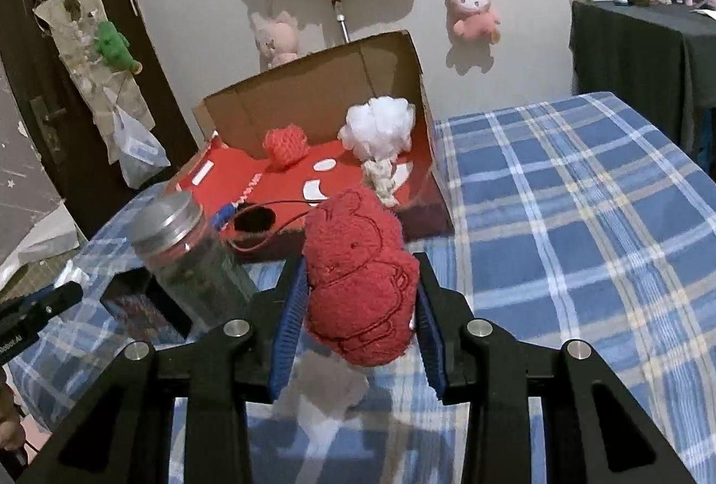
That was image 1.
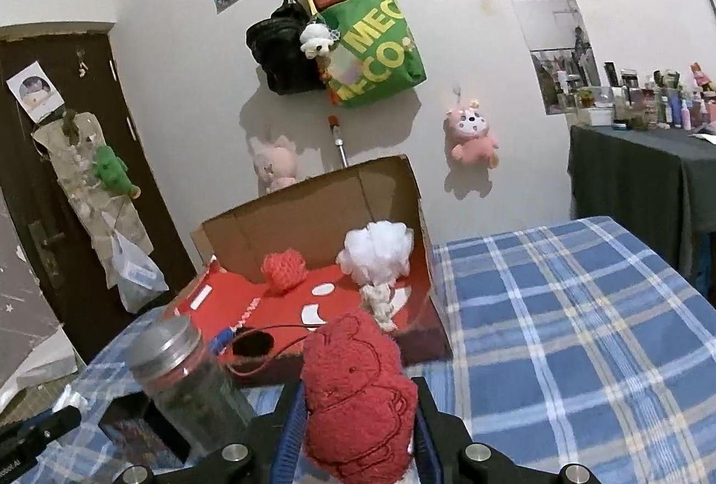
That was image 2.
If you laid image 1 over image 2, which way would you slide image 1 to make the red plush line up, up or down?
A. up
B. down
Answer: B
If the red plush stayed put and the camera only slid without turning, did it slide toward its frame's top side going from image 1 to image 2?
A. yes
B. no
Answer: A
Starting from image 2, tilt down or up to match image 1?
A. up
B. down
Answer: B
